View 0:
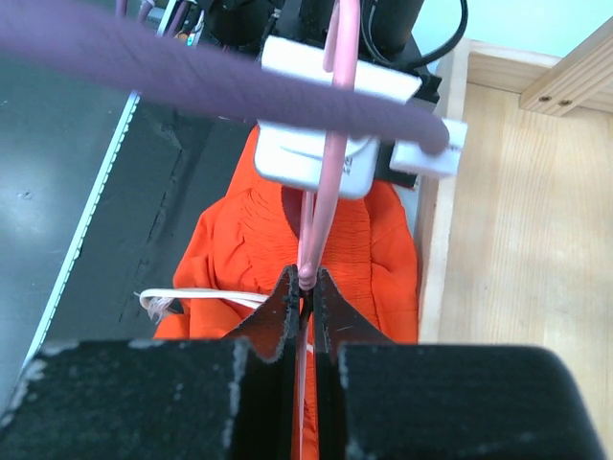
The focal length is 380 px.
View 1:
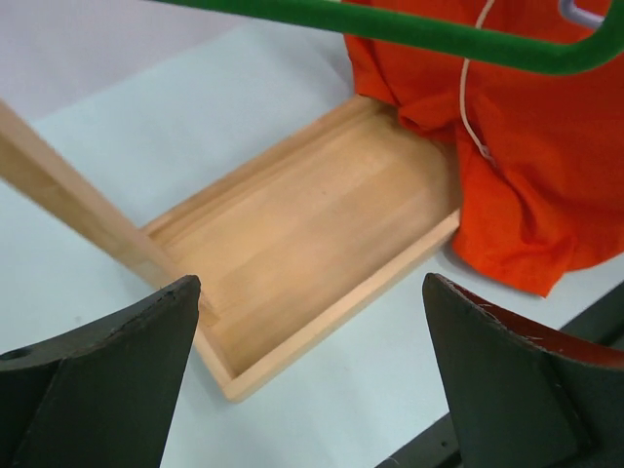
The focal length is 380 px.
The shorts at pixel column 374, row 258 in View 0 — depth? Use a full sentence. As far as I can tell, the shorts at pixel column 374, row 258 in View 0 is 33.2 cm from the camera.
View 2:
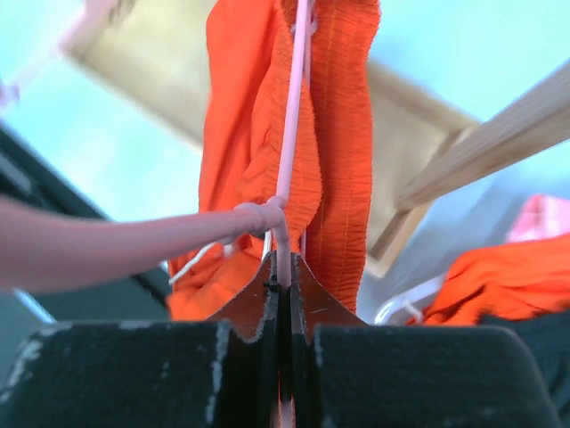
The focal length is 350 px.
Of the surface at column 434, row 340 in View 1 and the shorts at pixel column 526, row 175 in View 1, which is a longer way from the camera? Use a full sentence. Between the shorts at pixel column 526, row 175 in View 1 and the surface at column 434, row 340 in View 1, the one that lies farther from the camera is the shorts at pixel column 526, row 175 in View 1.
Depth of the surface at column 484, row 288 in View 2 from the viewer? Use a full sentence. The surface at column 484, row 288 in View 2 has a depth from the camera of 35.4 cm.
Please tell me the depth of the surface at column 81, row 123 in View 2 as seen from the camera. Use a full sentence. The distance from the camera to the surface at column 81, row 123 in View 2 comes out to 53.9 cm.
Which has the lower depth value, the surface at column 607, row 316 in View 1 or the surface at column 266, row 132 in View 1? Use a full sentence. For the surface at column 607, row 316 in View 1 versus the surface at column 266, row 132 in View 1, closer to the camera is the surface at column 607, row 316 in View 1.
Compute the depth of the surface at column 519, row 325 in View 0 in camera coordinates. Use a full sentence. The surface at column 519, row 325 in View 0 appears at a camera distance of 36.0 cm.
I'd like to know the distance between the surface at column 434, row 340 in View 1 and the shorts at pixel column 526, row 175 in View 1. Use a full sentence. The straight-line distance between the surface at column 434, row 340 in View 1 and the shorts at pixel column 526, row 175 in View 1 is 38.4 cm.
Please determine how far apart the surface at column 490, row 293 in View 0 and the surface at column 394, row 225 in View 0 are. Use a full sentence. The distance of the surface at column 490, row 293 in View 0 from the surface at column 394, row 225 in View 0 is about 12.5 cm.
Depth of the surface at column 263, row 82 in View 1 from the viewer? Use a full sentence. The depth of the surface at column 263, row 82 in View 1 is 63.0 cm.
